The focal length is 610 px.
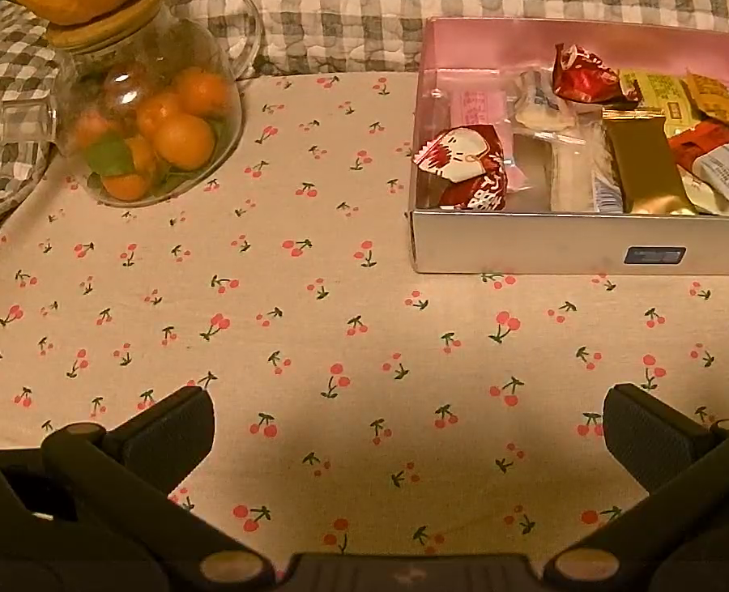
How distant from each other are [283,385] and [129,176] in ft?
0.604

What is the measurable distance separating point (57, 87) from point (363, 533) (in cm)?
32.2

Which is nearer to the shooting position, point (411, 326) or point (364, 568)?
point (364, 568)

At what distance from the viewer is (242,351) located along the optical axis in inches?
12.20

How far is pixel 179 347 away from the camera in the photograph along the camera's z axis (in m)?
0.317

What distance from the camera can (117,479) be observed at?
0.081 meters

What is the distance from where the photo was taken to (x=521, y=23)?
0.388 meters

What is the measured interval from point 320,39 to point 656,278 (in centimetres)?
29.8

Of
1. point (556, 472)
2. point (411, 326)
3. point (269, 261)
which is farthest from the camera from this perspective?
point (269, 261)

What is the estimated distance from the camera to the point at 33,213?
388 mm

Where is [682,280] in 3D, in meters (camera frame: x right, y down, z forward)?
(0.170, -0.006, 0.291)

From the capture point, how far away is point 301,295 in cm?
32.6

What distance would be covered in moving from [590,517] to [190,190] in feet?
1.025

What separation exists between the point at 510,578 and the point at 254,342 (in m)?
0.264

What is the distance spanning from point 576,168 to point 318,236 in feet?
0.501

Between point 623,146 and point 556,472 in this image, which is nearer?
point 556,472

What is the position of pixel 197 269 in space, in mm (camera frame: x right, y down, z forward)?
(-99, -15, 348)

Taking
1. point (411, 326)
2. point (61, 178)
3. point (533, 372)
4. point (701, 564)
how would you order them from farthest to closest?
1. point (61, 178)
2. point (411, 326)
3. point (533, 372)
4. point (701, 564)

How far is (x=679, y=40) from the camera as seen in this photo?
1.220 ft

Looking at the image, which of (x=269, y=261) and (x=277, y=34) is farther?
(x=277, y=34)

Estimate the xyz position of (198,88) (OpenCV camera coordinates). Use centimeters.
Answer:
(-11.4, -13.9, 38.1)

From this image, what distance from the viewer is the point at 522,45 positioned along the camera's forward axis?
1.316ft

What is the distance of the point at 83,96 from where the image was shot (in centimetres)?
33.7
